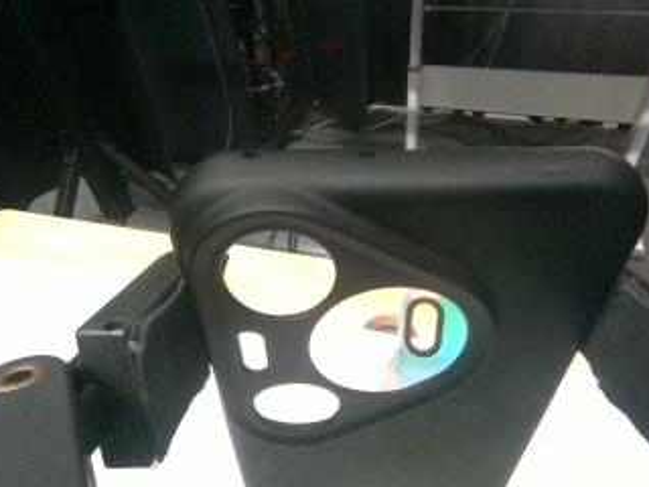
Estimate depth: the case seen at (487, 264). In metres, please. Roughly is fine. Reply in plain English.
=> The case seen at (487, 264) has a depth from the camera of 0.07 metres.
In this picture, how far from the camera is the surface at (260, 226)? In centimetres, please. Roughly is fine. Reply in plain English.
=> From where the picture was taken, the surface at (260, 226) is about 7 centimetres away.
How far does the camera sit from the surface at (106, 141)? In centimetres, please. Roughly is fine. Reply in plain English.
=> The camera is separated from the surface at (106, 141) by 147 centimetres.
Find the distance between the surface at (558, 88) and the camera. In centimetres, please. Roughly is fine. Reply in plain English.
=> From where the picture was taken, the surface at (558, 88) is about 138 centimetres away.
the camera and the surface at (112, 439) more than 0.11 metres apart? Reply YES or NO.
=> NO
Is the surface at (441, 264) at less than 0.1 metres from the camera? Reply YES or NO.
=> YES
